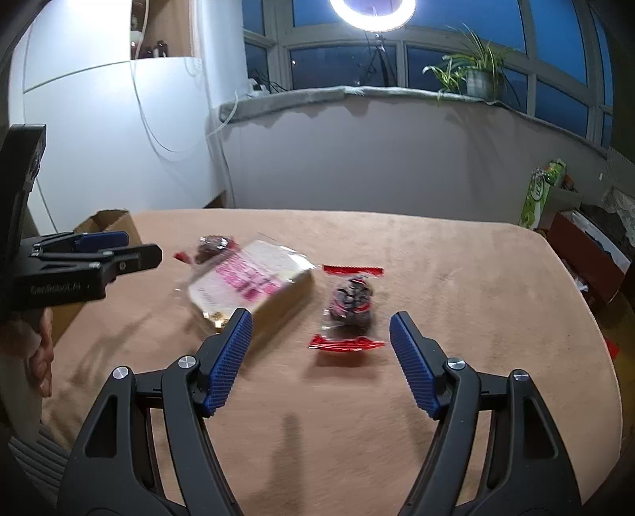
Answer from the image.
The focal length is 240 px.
From the viewpoint of this photo, the surface at (154,339) is 18.5 centimeters away.
From the viewpoint of this photo, the surface at (283,334) is 19.2 centimeters away.
From the viewpoint of this photo, the surface at (171,357) is 17.1 centimeters away.
From the viewpoint of this photo, the surface at (154,85) is 42.1 centimeters away.
From the viewpoint of this photo, the surface at (151,118) is 45.6 centimeters away.
From the viewpoint of this photo, the surface at (495,382) is 6.1 centimeters away.
Looking through the camera, the surface at (481,204) is about 67.1 centimeters away.
